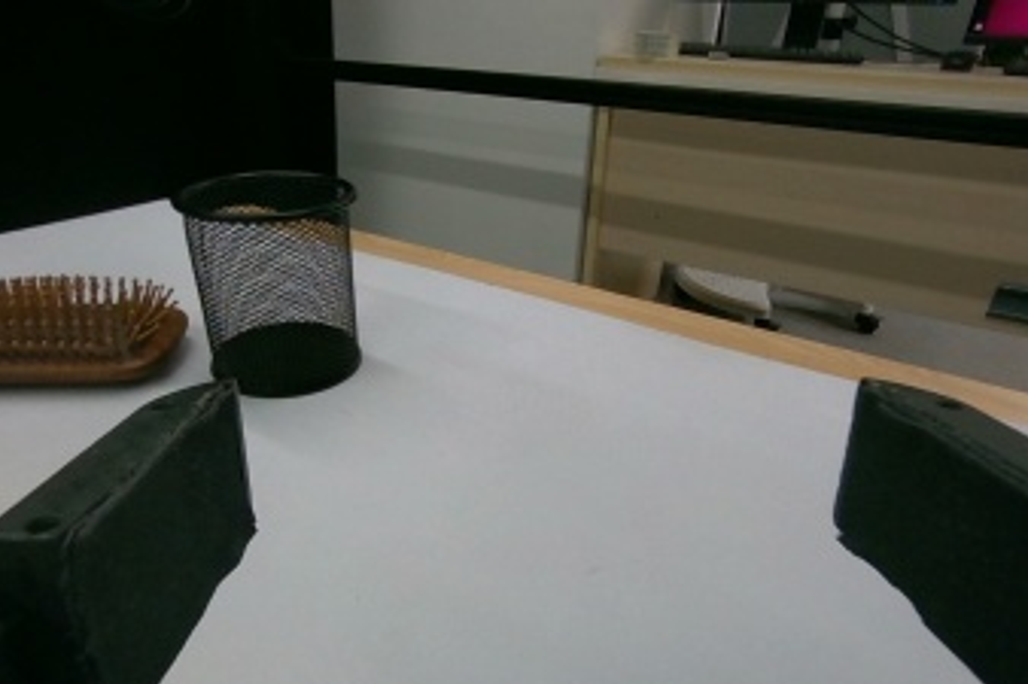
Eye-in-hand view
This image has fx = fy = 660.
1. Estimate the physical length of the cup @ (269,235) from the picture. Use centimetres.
About 12 centimetres.
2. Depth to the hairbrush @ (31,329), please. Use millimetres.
348 millimetres from the camera.
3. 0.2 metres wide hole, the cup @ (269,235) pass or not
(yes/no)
Yes
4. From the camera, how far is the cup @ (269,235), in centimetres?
Close to 31 centimetres.
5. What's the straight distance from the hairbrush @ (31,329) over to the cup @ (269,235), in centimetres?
They're about 15 centimetres apart.
